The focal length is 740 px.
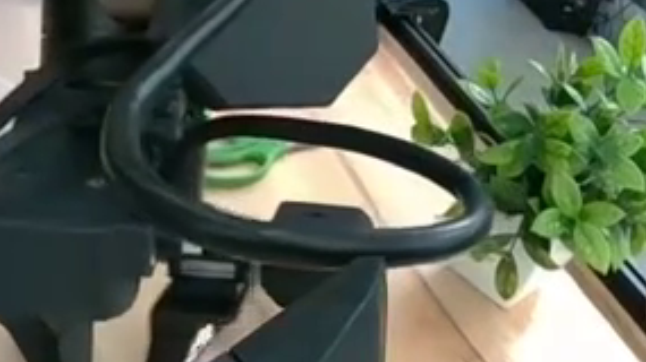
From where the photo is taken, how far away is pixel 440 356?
1.299 feet

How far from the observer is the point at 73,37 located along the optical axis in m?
0.249

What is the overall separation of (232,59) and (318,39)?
25 millimetres

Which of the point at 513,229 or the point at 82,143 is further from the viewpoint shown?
the point at 513,229

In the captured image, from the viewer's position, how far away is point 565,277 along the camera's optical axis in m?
0.479

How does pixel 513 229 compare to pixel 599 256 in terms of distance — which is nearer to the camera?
pixel 599 256

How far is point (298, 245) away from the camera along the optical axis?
15.4cm

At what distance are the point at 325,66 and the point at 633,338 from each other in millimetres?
336

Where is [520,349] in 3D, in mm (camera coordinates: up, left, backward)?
(-97, -114, -414)

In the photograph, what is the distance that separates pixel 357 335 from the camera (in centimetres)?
8.5

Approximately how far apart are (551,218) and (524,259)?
0.036 m

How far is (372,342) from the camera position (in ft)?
0.303

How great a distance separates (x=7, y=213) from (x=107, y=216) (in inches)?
0.95

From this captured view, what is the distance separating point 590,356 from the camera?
1.385ft

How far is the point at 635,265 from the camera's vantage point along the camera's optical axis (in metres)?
0.474

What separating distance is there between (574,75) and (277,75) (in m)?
0.239

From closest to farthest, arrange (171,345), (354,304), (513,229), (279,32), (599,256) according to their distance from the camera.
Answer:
(354,304) → (279,32) → (171,345) → (599,256) → (513,229)

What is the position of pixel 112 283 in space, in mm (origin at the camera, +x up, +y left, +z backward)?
(-28, 56, -217)

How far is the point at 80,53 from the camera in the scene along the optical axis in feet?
0.789

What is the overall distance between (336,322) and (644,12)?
11.930 feet

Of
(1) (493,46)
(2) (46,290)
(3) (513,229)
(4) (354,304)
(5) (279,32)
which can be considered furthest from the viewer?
(1) (493,46)

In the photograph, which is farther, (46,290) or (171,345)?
(171,345)

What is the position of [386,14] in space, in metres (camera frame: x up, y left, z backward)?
(0.166, -0.065, -0.736)
